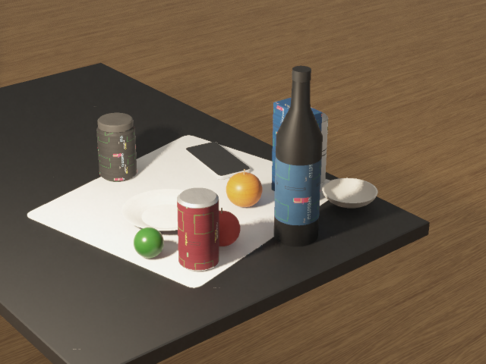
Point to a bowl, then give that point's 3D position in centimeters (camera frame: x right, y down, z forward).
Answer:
(349,192), at (19.7, 2.0, 181.4)

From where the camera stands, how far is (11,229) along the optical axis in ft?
5.558

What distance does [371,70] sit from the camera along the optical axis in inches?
175.64

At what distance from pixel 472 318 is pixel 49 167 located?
52.43 inches

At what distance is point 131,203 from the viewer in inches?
68.79

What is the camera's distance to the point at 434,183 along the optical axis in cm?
342.8

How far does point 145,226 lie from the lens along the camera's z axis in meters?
1.677

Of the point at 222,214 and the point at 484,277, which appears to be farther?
the point at 484,277

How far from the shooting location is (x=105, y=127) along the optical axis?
180.8 cm

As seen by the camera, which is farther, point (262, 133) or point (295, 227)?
point (262, 133)

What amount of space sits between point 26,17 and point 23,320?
392.8cm

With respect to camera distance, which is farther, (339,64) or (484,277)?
(339,64)

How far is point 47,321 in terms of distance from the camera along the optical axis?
4.745 feet

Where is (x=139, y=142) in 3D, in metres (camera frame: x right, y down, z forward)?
(-0.214, -0.081, 2.023)

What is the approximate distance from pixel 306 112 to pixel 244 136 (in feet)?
1.655

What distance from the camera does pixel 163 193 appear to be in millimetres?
1784

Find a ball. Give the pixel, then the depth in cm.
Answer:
[148, 242], 157.9 cm

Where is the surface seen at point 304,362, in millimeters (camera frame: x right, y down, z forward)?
(158, 461, 2510)

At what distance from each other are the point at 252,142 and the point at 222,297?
58.6 centimetres
